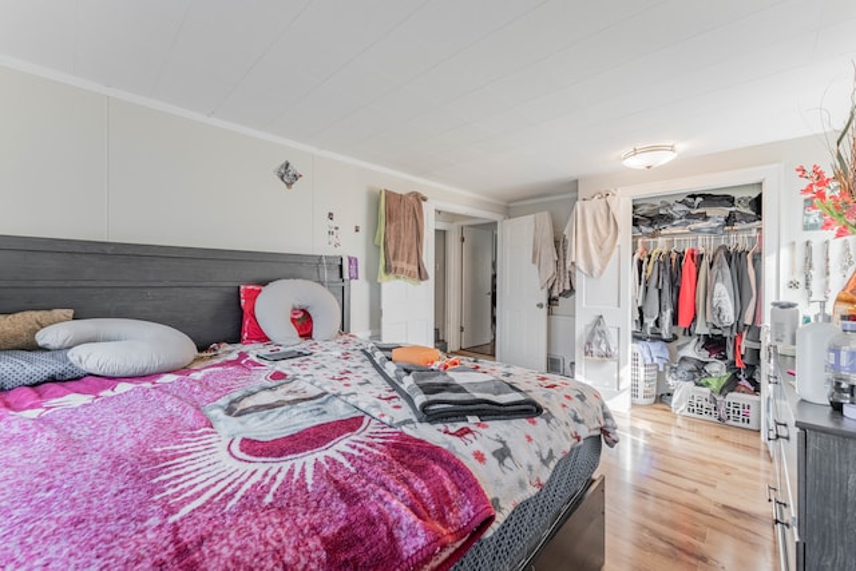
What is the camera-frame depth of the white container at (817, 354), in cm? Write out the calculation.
Edges: (820, 314), (808, 402)
Actual size across the line of sight ≈ 23.9 cm
Size in pixels = √((820 − 808)² + (402 − 314)²) = 89 px
Focal length ≈ 370 px
Distance from the camera = focal length × actual size / size in pixels = 370 × 23.9 / 89 = 99.4 cm
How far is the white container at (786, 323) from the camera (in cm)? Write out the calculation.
Edges: (784, 301), (784, 345)
Actual size across the line of sight ≈ 21.8 cm
Size in pixels = 345 − 301 = 44 px
Distance from the camera = focal length × actual size / size in pixels = 370 × 21.8 / 44 = 183.3 cm
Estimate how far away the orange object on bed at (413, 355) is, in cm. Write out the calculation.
Edges: (391, 351), (441, 358)
Actual size across the line of sight ≈ 22.5 cm
Size in pixels = √((441 − 391)² + (358 − 351)²) = 50 px
Distance from the camera = focal length × actual size / size in pixels = 370 × 22.5 / 50 = 166.5 cm
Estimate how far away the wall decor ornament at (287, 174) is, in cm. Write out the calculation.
Edges: (279, 165), (296, 183)
Actual size across the line of sight ≈ 19.4 cm
Size in pixels = √((296 − 279)² + (183 − 165)²) = 25 px
Distance from the camera = focal length × actual size / size in pixels = 370 × 19.4 / 25 = 287.1 cm
